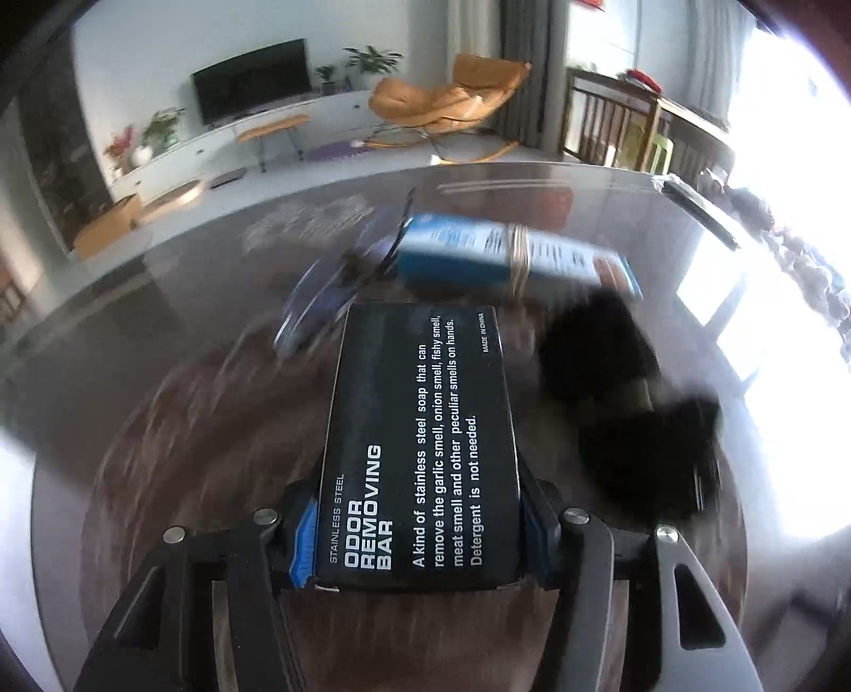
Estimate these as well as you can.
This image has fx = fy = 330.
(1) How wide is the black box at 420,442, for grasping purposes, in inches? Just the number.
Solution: 2.1
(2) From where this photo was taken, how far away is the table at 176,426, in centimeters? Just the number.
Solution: 13.5
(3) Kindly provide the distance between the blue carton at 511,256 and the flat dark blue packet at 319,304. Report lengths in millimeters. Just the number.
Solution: 110
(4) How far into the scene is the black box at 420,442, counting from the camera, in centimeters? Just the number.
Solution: 8.6
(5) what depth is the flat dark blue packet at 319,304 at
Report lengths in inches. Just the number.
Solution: 7.0
